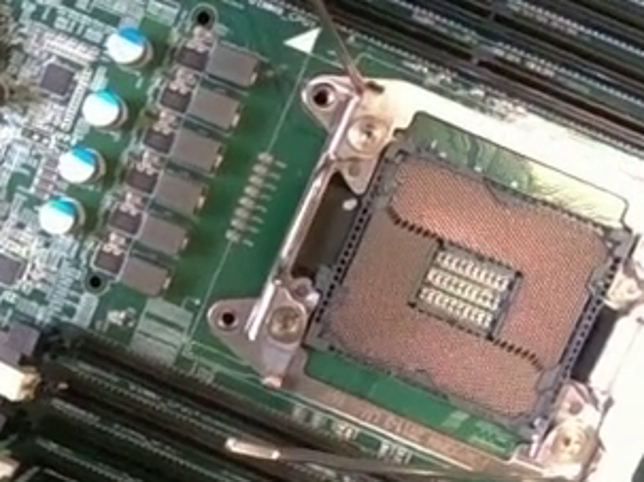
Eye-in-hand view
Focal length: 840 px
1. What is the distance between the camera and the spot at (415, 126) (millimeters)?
197 mm
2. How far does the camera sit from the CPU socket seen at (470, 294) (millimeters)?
199 mm
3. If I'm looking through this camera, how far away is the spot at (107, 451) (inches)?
7.5 in
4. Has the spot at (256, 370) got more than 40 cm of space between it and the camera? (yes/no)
no
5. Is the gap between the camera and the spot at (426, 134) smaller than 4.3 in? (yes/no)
no
